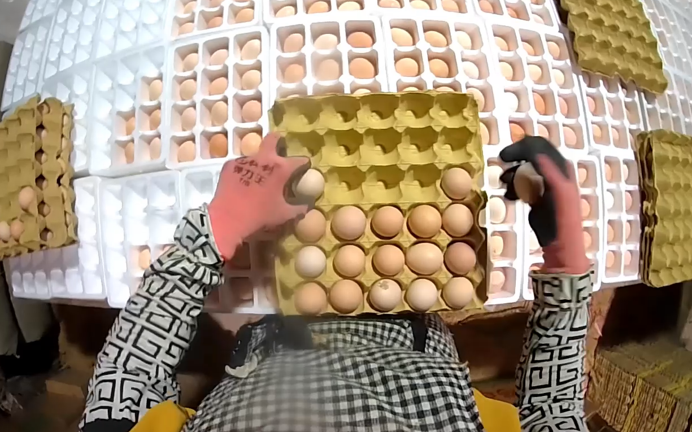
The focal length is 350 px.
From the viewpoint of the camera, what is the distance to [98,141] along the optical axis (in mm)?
518

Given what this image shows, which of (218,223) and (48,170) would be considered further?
(48,170)

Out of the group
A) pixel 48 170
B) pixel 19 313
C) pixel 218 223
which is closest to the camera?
pixel 218 223

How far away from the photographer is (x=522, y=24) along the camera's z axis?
1.670ft

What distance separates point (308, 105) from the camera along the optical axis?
442 mm

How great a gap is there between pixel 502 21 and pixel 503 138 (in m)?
0.226

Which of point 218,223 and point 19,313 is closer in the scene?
point 218,223

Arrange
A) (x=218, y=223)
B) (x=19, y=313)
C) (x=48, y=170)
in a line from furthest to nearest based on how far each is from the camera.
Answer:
(x=19, y=313) → (x=48, y=170) → (x=218, y=223)

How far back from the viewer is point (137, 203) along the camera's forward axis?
52.2 cm

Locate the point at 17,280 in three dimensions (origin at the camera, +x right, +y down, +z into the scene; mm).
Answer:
(-761, 136, 525)

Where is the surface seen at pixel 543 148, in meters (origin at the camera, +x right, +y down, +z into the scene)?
(0.196, -0.069, 0.298)

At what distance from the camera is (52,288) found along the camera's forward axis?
515mm

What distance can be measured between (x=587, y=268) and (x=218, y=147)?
558 millimetres

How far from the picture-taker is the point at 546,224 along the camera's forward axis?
317 mm

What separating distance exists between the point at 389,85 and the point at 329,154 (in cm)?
16.6

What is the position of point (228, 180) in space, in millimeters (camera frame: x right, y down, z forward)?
(-124, -40, 352)

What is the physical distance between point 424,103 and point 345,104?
10.6cm

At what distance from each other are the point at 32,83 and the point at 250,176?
69.1cm

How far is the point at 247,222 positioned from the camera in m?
0.346

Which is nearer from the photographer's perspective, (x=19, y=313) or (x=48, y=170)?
(x=48, y=170)

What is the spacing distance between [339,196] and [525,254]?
1.064 ft

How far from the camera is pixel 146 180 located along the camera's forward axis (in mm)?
525

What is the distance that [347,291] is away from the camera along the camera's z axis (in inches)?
17.17
